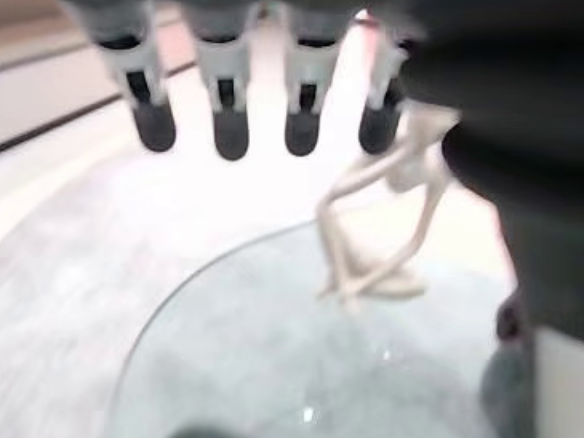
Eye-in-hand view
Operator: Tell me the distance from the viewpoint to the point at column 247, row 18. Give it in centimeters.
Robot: 8.0
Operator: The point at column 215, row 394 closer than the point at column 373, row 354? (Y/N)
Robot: Y
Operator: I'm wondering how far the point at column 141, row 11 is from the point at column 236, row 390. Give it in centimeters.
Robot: 32.8
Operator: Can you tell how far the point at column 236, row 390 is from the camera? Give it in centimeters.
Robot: 36.2
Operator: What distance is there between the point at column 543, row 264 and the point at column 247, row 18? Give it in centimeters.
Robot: 5.5
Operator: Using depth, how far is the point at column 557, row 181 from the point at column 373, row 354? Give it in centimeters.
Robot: 38.2
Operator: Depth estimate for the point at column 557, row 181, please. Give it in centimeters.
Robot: 5.5
